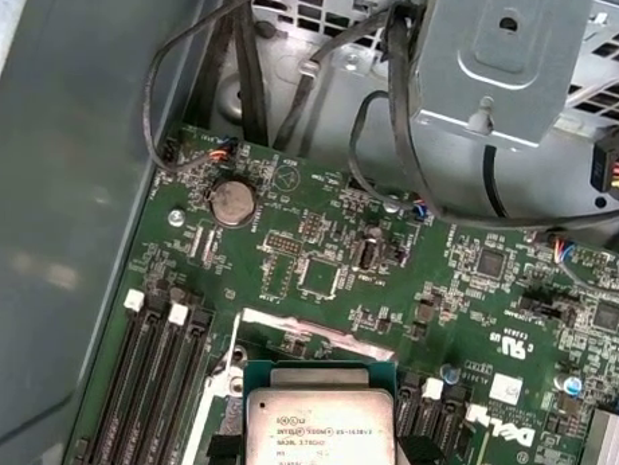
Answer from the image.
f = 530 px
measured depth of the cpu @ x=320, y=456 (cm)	15
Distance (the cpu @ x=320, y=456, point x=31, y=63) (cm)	13
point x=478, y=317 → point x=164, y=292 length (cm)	15
